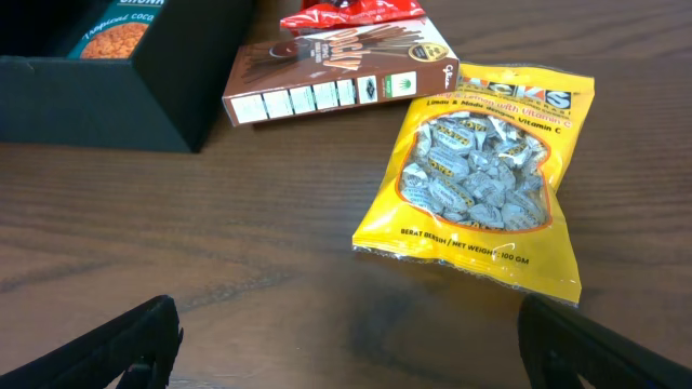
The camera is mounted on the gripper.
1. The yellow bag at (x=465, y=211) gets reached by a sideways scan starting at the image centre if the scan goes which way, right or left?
Right
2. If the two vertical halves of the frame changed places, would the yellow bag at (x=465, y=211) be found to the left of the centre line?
Yes
